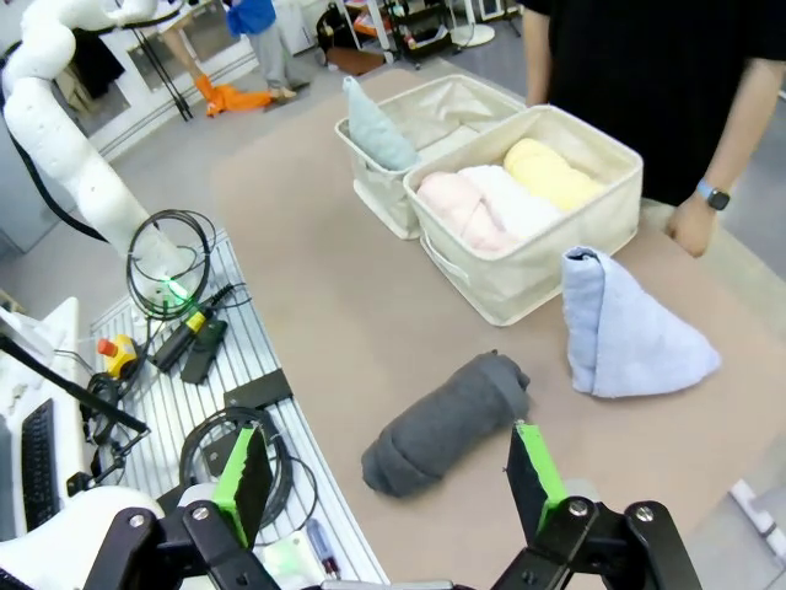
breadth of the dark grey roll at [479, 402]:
77 millimeters.
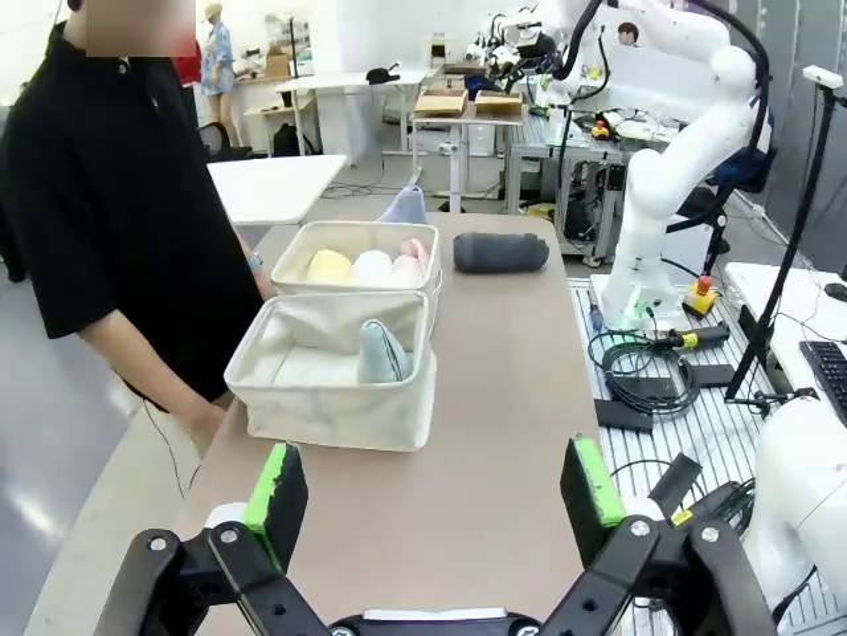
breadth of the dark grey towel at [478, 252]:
80 millimeters.
